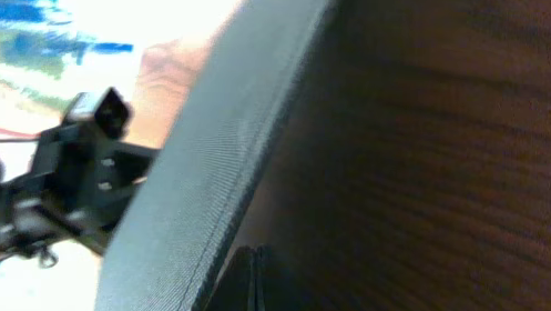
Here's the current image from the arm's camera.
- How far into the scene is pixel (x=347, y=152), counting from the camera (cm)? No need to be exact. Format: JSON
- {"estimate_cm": 18}
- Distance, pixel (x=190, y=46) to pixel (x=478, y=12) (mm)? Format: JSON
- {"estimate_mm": 389}
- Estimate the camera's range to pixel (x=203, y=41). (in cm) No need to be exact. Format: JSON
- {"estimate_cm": 42}
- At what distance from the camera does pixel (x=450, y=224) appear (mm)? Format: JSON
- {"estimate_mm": 131}
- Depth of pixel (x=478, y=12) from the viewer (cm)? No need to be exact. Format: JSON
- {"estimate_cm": 14}
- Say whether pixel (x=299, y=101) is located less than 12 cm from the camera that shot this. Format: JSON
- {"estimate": false}
